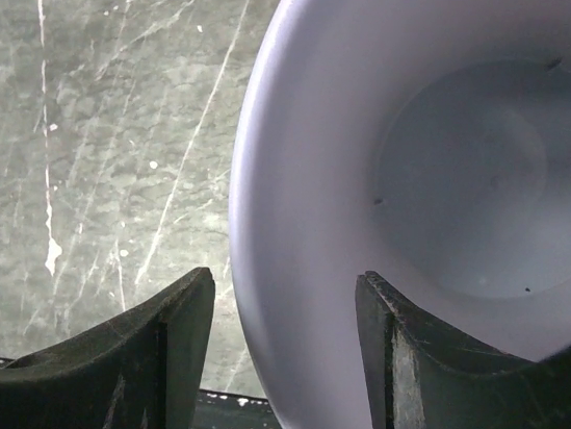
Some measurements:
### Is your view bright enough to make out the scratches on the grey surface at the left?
Yes, they show clearly

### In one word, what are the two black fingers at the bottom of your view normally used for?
Gripping

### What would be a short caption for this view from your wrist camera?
Black gripper over a pale bowl-like container

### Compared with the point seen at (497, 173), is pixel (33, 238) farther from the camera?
Yes

